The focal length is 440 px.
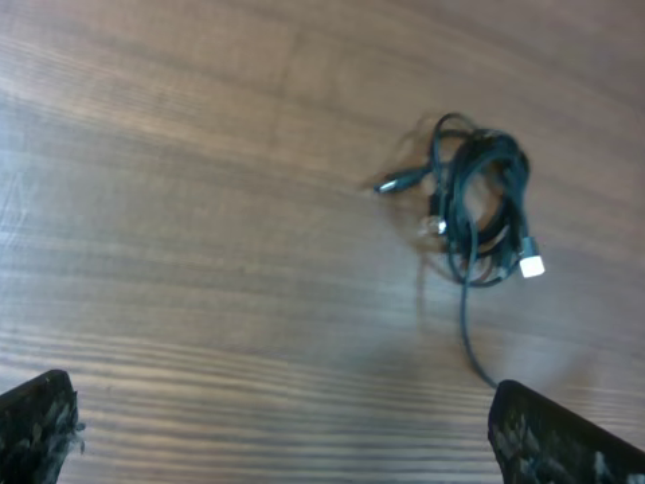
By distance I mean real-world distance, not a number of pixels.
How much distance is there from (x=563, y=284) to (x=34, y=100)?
420mm

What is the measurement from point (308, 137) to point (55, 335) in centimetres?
19.8

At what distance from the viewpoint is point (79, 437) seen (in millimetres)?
234

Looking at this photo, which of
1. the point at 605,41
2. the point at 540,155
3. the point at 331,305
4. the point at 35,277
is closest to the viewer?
the point at 35,277

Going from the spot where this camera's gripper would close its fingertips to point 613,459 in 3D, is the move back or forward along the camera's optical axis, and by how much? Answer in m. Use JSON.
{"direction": "back", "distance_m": 0.029}

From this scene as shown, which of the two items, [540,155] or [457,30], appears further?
[540,155]

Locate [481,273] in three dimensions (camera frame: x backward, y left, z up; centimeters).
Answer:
(-35.6, -12.5, -2.5)

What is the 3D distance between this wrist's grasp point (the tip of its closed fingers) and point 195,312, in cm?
18.2

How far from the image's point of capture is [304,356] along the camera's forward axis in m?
0.291

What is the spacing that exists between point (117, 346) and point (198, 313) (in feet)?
0.162

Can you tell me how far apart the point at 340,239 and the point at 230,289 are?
3.31 inches

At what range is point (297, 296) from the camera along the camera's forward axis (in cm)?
29.1

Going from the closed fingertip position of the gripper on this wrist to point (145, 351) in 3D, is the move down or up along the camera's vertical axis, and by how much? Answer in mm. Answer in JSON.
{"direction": "down", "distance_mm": 31}

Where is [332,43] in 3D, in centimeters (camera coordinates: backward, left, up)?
(-31.0, -0.7, 14.0)

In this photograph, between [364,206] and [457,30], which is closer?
[364,206]

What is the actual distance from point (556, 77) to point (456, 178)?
0.169m

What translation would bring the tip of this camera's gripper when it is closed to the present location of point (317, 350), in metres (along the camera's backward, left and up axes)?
(-0.201, -0.005, -0.039)

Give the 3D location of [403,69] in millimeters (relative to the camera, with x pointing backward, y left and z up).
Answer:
(-334, -60, 130)

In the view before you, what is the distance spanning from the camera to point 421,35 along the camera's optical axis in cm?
34.2

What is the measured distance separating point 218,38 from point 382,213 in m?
0.162

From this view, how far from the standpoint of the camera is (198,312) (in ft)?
0.865

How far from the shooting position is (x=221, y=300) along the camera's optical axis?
27.0cm

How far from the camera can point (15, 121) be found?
0.227 m

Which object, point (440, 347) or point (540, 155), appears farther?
point (540, 155)

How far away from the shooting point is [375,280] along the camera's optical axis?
31.6 cm

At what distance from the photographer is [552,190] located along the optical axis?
393 mm

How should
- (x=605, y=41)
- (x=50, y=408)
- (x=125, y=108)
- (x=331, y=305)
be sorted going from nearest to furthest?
(x=50, y=408) → (x=125, y=108) → (x=331, y=305) → (x=605, y=41)
